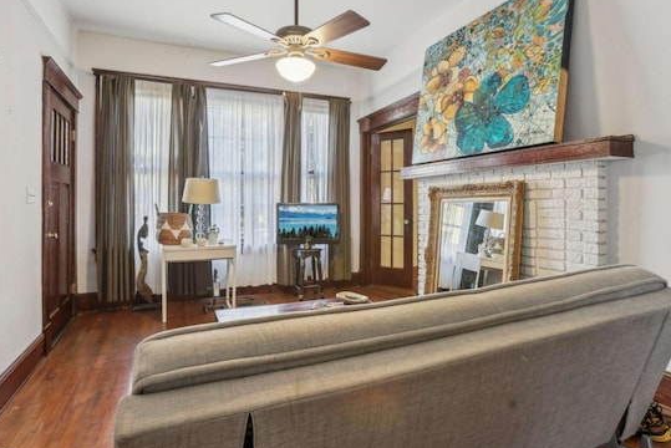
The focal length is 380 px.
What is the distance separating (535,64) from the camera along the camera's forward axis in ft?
8.91

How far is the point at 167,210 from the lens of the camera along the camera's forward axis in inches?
174

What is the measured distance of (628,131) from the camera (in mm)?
2342

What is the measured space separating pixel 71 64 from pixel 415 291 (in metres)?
4.67

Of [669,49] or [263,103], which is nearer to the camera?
[669,49]

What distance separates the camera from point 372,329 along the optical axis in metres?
0.93

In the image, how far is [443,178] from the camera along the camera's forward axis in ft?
12.3

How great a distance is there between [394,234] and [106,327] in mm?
3599

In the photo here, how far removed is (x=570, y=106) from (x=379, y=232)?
315 cm

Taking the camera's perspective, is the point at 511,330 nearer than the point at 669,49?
Yes

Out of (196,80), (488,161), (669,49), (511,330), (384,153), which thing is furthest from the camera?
(384,153)

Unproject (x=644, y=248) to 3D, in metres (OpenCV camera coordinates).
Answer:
(1.83, 0.14, 2.30)

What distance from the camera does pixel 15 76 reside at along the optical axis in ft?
8.01

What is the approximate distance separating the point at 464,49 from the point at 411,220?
97.0 inches

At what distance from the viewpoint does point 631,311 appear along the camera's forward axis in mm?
1202

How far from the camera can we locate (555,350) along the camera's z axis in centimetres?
105

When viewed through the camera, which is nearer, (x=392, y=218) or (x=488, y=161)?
(x=488, y=161)

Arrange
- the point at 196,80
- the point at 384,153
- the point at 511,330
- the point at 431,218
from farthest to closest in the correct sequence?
the point at 384,153 → the point at 196,80 → the point at 431,218 → the point at 511,330

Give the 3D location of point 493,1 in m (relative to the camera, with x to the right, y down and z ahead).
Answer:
(1.34, -1.89, 3.21)

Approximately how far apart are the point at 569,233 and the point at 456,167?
3.66 feet

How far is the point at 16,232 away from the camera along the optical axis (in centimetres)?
249

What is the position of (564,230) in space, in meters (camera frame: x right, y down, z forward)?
(1.55, 0.04, 2.62)

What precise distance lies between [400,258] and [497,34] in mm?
3135
